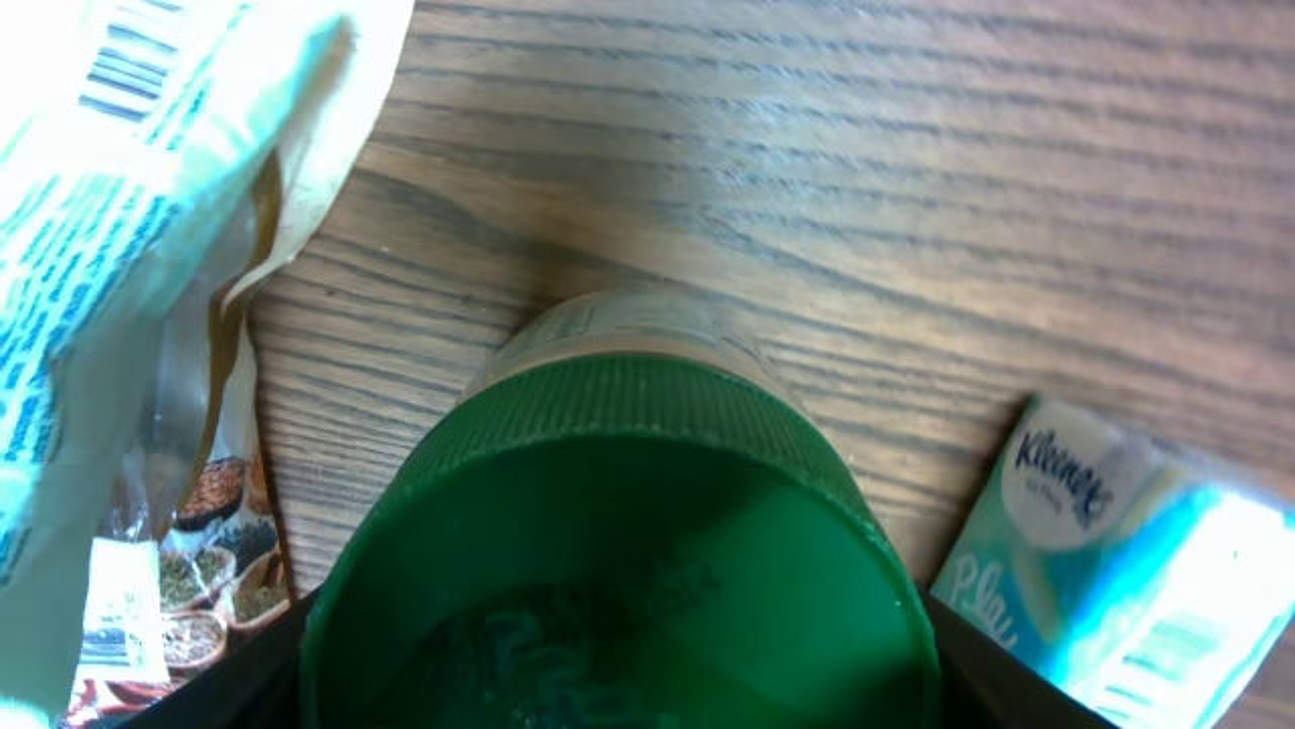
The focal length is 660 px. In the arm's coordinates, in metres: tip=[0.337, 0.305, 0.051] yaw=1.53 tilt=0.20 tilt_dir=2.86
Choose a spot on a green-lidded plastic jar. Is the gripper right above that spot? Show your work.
Green-lidded plastic jar: at (618, 438)
Where the gripper would land: (640, 602)
Offset right in the image ≈ -0.003 m
Offset up in the image ≈ 0.034 m
Image right, in the arm's axes = (cos(yaw), sin(yaw)) = (cos(1.53), sin(1.53)) = (0.041, 0.999)
Image up, in the arm's axes = (-sin(yaw), cos(yaw)) = (-0.999, 0.041)
Move = offset right × image right + offset up × image up = -0.003 × (0.041, 0.999) + 0.034 × (-0.999, 0.041) = (-0.034, -0.002) m
New position = tip + move = (0.337, 0.305) + (-0.034, -0.002) = (0.303, 0.303) m
Length of the move = √((-0.034)² + (-0.002)²) = 0.034 m
Lined up (within 0.02 m)? 0.034 ≥ 0.02, so no
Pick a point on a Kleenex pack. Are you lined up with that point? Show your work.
Kleenex pack: at (1117, 570)
Where the gripper would land: (640, 602)
Offset right in the image ≈ 0.079 m
Offset up in the image ≈ -0.002 m
Image right, in the arm's axes = (cos(yaw), sin(yaw)) = (cos(1.53), sin(1.53)) = (0.041, 0.999)
Image up, in the arm's axes = (-sin(yaw), cos(yaw)) = (-0.999, 0.041)
Move = offset right × image right + offset up × image up = 0.079 × (0.041, 0.999) + (-0.002) × (-0.999, 0.041) = (0.005, 0.079) m
New position = tip + move = (0.337, 0.305) + (0.005, 0.079) = (0.342, 0.384) m
Length of the move = √(0.005² + 0.079²) = 0.079 m
Lined up (within 0.02 m)? 0.079 ≥ 0.02, so no
